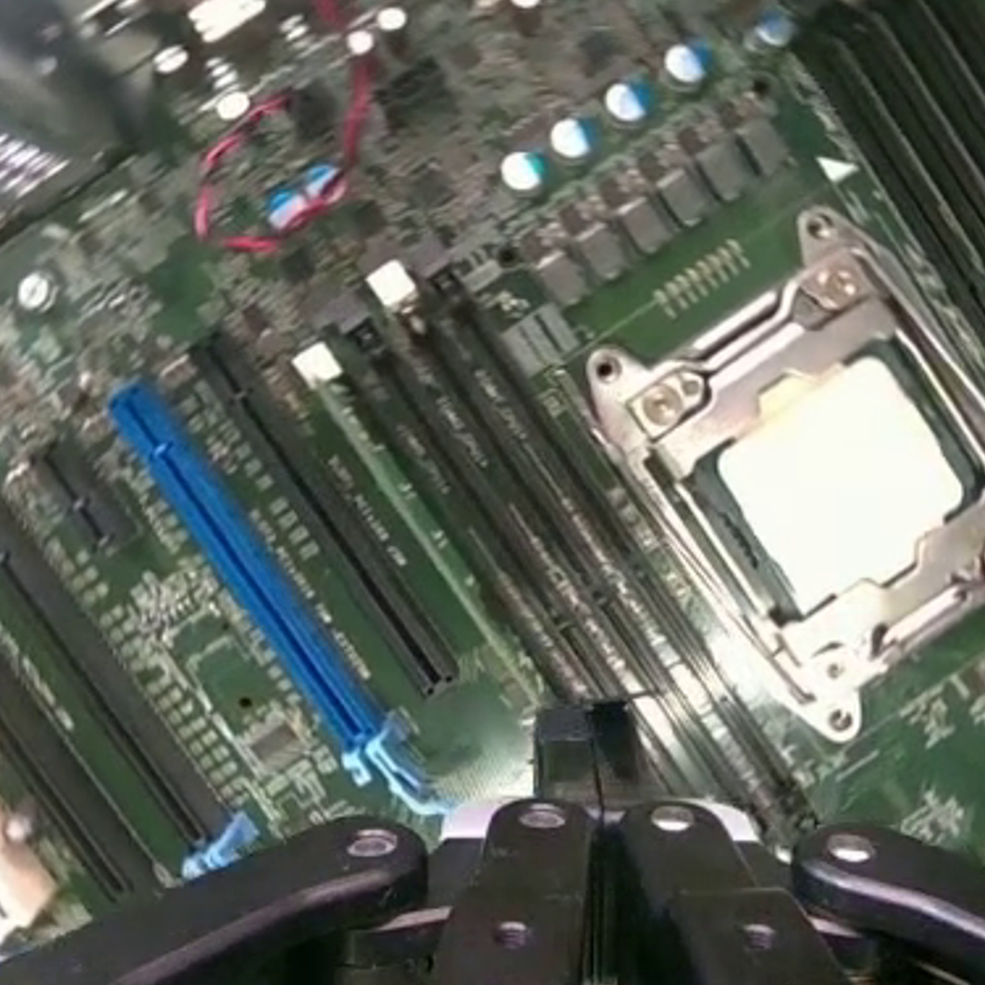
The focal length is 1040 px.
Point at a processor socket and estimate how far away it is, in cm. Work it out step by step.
Position in the image: (839, 476)
Opposite edges: (731, 318), (946, 626)
Size in the image = √((946 − 731)² + (626 − 318)²) = 376 px
Physical size ≈ 8.3 cm
Depth = focal length × physical size ÷ size in the image = 1040 × 8.3 ÷ 376 = 23.0 cm
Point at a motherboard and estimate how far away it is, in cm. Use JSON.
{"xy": [734, 363], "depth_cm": 22.4}
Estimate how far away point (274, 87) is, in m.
0.222
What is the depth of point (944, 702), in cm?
23.3
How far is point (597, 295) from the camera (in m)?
0.227
